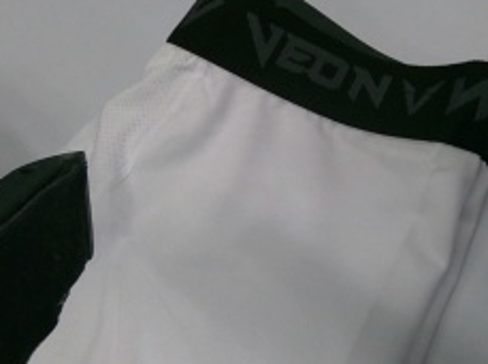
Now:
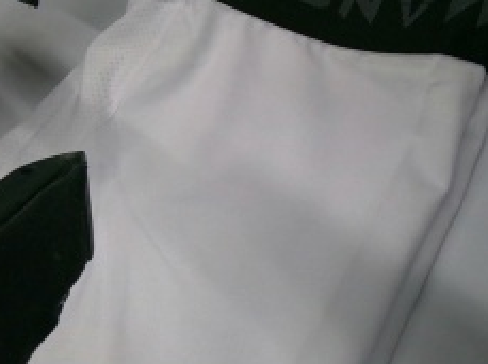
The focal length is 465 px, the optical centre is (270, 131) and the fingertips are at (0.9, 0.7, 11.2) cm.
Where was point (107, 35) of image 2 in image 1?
[125, 96]
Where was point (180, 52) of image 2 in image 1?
[197, 119]
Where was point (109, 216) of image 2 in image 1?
[121, 275]
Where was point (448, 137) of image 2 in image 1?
[448, 219]
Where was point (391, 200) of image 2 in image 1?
[396, 274]
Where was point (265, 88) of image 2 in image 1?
[277, 159]
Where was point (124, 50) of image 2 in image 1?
[142, 112]
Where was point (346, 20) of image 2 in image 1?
[355, 102]
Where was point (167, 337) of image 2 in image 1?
out of view
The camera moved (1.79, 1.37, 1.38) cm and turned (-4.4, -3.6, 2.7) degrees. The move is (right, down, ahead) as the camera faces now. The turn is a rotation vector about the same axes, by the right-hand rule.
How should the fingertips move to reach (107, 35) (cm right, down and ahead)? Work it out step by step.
Same point in image 1: (125, 96)
Lens distortion: small
Corrected for the turn = (125, 96) rotated by (4.4, 3.6, -2.7) degrees = (153, 67)
Shift in x = 153 - 107 = 46 px
Pixels from centre = 153 - 270 = -117 px
Depth = (focal length * move right - pixels from centre * move ahead) / shift = (465 * 1.79 - (-117) * 1.38) / 46 = (832.35 - (-161.46)) / 46 = 993.81 / 46 = 21.6 cm
Right of the camera = (x - centre x) * depth / focal length = (107 - 270) * 21.6 / 465 = -7.6 cm
Down from the camera = (y - centre y) * depth / focal length = (35 - 131) * 21.6 / 465 = -4.5 cm
From the fingertips = (right, down, depth) - fingertips = (-7.6, -4.5, 21.6) - (0.9, 0.7, 11.2) = (-8.5, -5.2, 10.4) cm
Between the fingers? no
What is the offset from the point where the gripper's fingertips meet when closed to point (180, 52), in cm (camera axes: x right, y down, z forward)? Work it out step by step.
Same point in image 1: (197, 119)
Lens distortion: small
Corrected for the turn = (197, 119) rotated by (4.4, 3.6, -2.7) degrees = (225, 86)
Shift in x = 225 - 180 = 45 px
Pixels from centre = 225 - 270 = -45 px
Depth = (focal length * move right - pixels from centre * move ahead) / shift = (465 * 1.79 - (-45) * 1.38) / 45 = (832.35 - (-62.1)) / 45 = 894.45 / 45 = 19.9 cm
Right of the camera = (x - centre x) * depth / focal length = (180 - 270) * 19.9 / 465 = -3.9 cm
Down from the camera = (y - centre y) * depth / focal length = (52 - 131) * 19.9 / 465 = -3.4 cm
From the fingertips = (right, down, depth) - fingertips = (-3.9, -3.4, 19.9) - (0.9, 0.7, 11.2) = (-4.8, -4.1, 8.7) cm
Between the fingers? no
